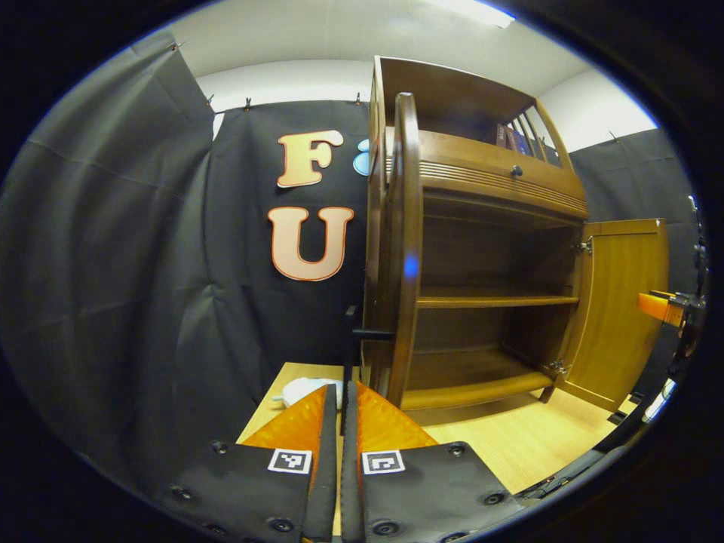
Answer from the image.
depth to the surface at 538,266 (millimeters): 647
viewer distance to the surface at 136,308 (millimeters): 420
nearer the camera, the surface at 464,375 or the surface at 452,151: surface at 452,151
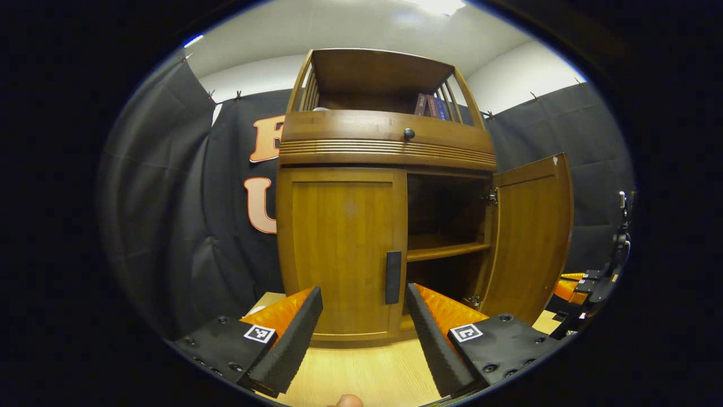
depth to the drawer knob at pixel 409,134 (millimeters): 361
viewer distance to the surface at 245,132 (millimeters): 799
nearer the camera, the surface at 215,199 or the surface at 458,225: surface at 458,225
